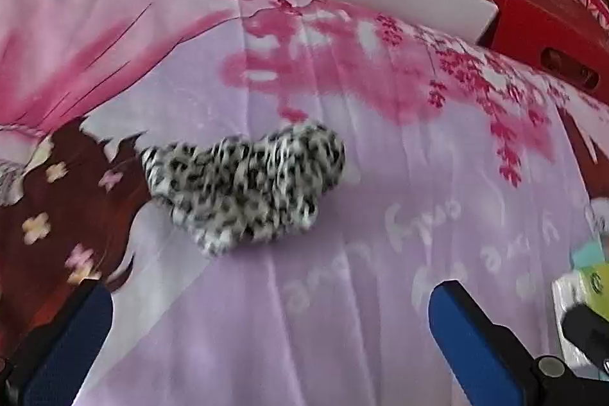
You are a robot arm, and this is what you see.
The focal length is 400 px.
The actual length of the spotted scrunchie @ (235,191) is close to 73 mm.
Between the spotted scrunchie @ (235,191) and the cartoon bedspread @ (271,405), the distance is 90 mm.
